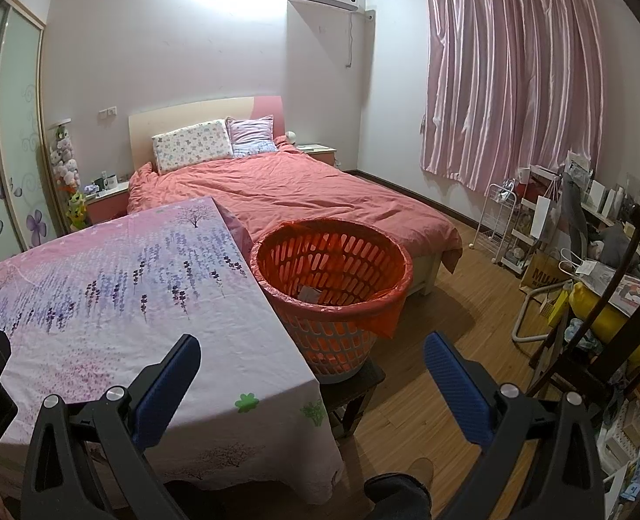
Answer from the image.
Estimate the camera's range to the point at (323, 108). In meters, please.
2.647 meters
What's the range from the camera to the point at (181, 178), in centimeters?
169.6 centimeters
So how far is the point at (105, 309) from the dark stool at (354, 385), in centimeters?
44.3 centimeters
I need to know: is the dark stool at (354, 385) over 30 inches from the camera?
no
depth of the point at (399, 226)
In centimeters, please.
108.7 centimeters
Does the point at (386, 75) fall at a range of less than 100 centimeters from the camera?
no
